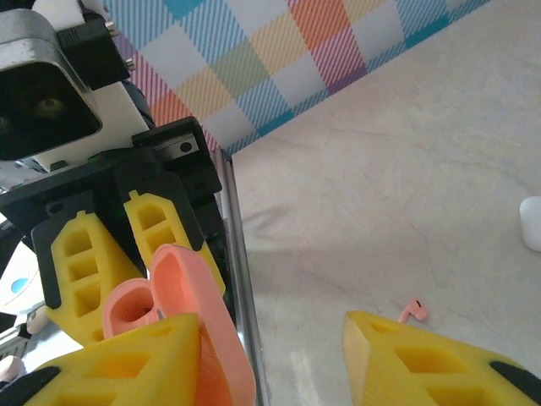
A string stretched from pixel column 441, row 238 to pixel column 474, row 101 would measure 225 mm.
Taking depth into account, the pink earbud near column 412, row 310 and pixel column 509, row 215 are 148 mm apart.
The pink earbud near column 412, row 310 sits 337 mm from the camera.
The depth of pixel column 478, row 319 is 313 mm.
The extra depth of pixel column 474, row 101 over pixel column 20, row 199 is 322 mm.
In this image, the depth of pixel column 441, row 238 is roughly 375 mm.
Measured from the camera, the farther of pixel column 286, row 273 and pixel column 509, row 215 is pixel column 286, row 273.
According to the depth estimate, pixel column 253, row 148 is 675 mm from the camera.
